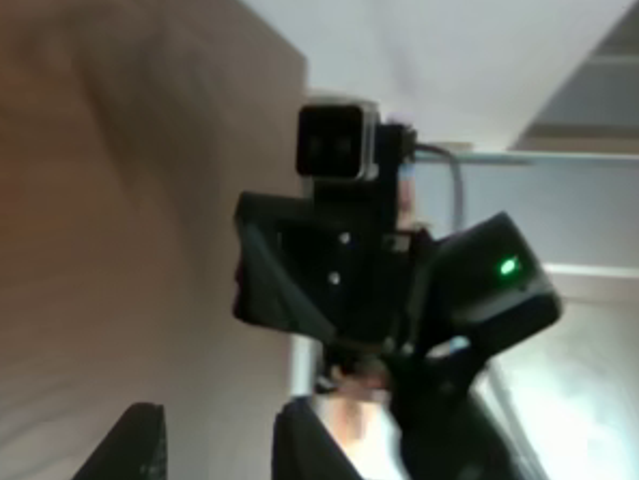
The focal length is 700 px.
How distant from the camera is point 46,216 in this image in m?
0.351

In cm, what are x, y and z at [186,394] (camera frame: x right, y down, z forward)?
(-11.2, 12.8, 58.0)

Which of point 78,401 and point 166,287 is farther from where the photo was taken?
point 166,287

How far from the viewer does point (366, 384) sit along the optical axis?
0.418 m

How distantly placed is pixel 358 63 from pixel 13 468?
0.715 metres

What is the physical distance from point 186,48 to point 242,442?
43.1cm

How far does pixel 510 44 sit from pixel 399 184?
1.752 feet

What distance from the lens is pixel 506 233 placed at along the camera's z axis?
407 mm

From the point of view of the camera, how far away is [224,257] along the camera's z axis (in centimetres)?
65.6

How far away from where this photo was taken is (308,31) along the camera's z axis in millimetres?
783

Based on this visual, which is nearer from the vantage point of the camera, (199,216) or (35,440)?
(35,440)

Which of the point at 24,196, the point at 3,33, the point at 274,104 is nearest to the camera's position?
the point at 3,33

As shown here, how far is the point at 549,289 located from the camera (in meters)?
0.411

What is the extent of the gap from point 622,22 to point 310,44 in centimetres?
33.0

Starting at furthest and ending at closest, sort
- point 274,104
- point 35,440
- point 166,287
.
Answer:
point 274,104 > point 166,287 > point 35,440

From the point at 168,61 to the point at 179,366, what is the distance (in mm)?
241

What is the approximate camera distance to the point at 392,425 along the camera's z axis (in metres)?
0.413

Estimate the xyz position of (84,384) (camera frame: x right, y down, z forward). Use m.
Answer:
(-0.140, 0.086, 0.406)

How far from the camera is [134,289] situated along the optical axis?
1.526ft

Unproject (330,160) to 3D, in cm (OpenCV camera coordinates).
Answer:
(0.4, -4.3, 38.2)

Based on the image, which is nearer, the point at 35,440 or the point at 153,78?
the point at 35,440

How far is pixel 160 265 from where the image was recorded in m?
0.509

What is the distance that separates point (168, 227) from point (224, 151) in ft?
0.462
